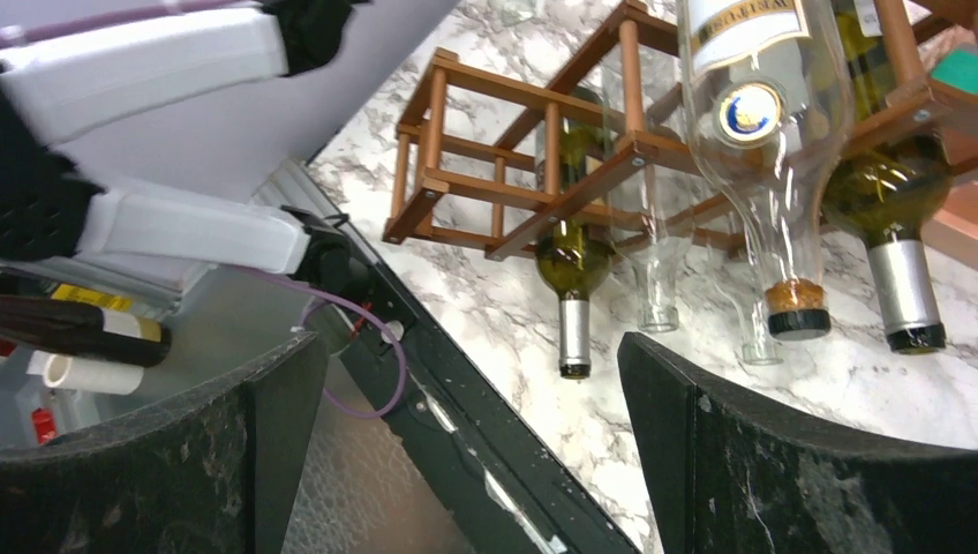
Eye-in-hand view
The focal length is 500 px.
Q1. Is 'go left' good advice for getting the gripper to the blue-and-gold round emblem, judging by the camera view?
A1. no

Q2. Sliding the bottle at (887, 191) straight sideways out of the frame, which way is the shorter trip, right or left?
A2. right

Q3. Holding the gripper still, which way must the blue-and-gold round emblem be shifted, left or right as the camera sees it, to end up at the gripper?
A3. left

